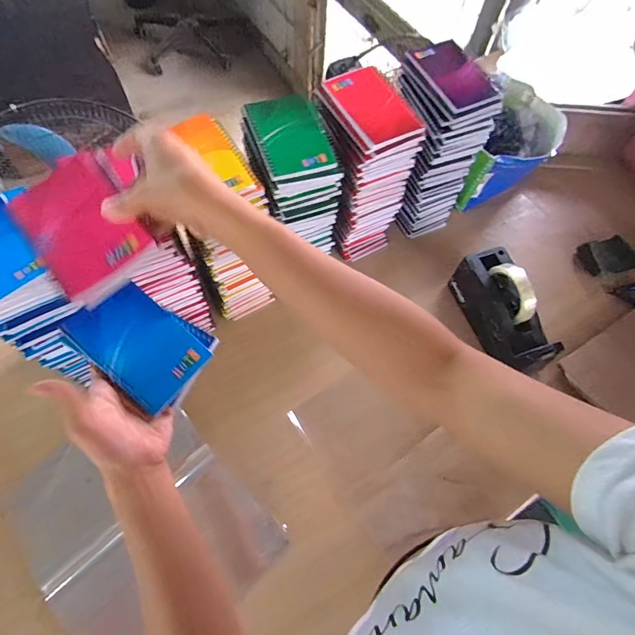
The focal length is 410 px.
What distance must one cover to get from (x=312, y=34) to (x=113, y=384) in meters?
2.28

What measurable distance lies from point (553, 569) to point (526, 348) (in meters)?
0.47

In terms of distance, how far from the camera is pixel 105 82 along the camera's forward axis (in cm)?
188.4

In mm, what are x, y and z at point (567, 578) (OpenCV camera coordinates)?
(132, 138, 215)

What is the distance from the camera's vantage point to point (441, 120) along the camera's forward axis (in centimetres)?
56.5

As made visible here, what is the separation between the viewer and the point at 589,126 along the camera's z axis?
888 mm

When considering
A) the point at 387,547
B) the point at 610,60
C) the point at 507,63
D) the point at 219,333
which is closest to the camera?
the point at 387,547

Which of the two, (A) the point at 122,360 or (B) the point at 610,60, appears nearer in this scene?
(A) the point at 122,360

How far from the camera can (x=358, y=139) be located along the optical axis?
0.52 metres

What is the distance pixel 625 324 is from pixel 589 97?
730 mm

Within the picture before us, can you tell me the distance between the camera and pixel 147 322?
40.5cm

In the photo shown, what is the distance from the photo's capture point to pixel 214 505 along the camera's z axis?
2.468ft

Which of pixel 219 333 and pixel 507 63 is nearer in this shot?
pixel 219 333

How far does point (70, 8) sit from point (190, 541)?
212.3 centimetres

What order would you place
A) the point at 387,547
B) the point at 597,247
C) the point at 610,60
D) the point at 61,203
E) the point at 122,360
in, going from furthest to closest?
the point at 610,60 → the point at 597,247 → the point at 387,547 → the point at 122,360 → the point at 61,203

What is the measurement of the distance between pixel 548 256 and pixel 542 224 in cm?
7.6

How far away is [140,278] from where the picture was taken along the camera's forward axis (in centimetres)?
49.9

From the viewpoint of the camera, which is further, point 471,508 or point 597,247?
point 597,247

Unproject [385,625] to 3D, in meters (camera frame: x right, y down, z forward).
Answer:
(0.045, 0.203, 0.268)

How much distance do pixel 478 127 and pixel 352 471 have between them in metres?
0.54

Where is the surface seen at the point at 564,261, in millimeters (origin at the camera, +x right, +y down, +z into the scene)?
(504, -115, 829)

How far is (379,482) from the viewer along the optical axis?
616 millimetres

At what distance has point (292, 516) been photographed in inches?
22.83
